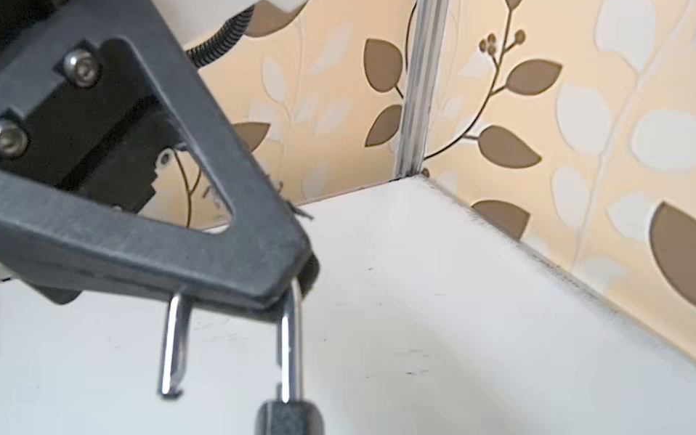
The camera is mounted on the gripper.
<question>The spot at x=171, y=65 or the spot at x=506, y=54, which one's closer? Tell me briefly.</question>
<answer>Going with the spot at x=171, y=65.</answer>
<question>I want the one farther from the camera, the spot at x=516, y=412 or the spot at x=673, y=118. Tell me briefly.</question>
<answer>Farther: the spot at x=673, y=118</answer>
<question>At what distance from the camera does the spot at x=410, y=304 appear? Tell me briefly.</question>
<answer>I'd say 23.0 in.</answer>
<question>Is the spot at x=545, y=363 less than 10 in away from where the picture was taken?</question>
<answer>no</answer>
